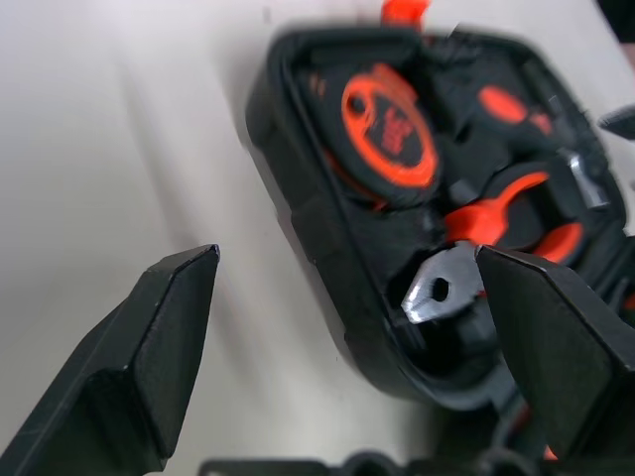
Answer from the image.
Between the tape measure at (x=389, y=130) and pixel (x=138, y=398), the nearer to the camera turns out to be pixel (x=138, y=398).
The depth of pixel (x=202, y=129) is 14.3 cm.
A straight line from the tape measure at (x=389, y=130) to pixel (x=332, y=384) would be 9.8 cm long.
